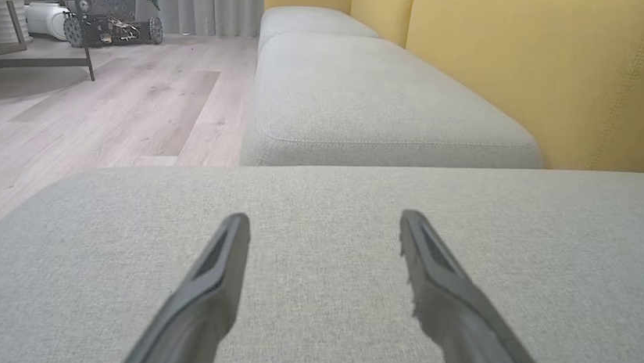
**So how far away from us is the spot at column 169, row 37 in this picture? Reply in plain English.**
Looking through the camera, the spot at column 169, row 37 is about 3274 mm away.

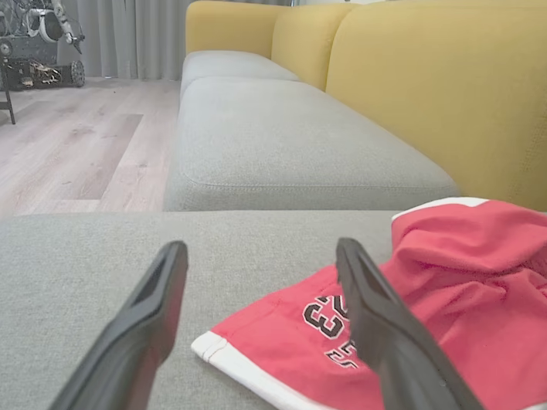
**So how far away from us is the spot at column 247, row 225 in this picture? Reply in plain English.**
Looking through the camera, the spot at column 247, row 225 is about 430 mm away.

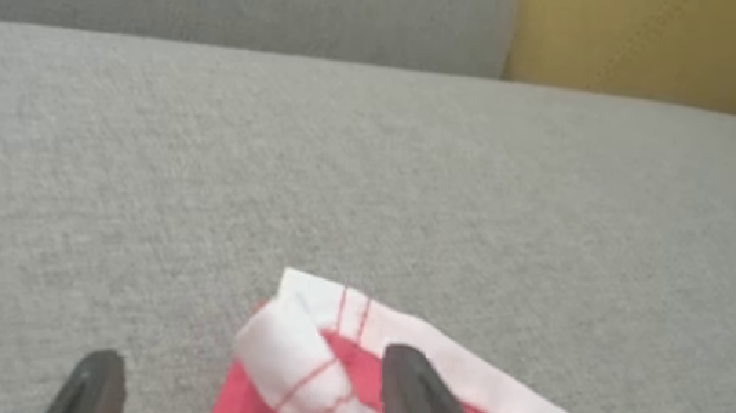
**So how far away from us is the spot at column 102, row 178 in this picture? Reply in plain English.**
Looking through the camera, the spot at column 102, row 178 is about 142 mm away.

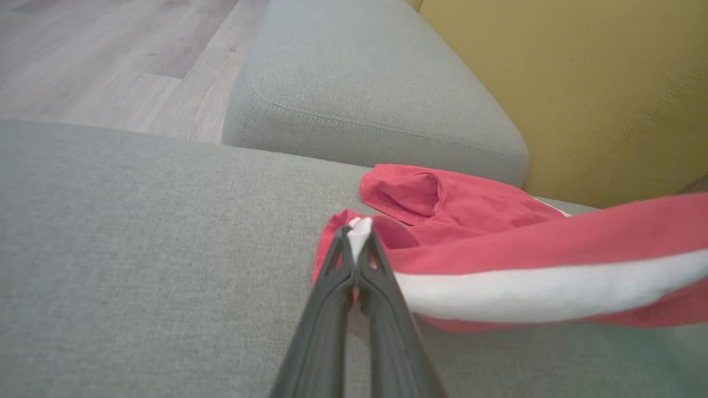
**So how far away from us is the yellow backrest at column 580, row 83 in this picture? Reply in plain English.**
Looking through the camera, the yellow backrest at column 580, row 83 is about 484 mm away.

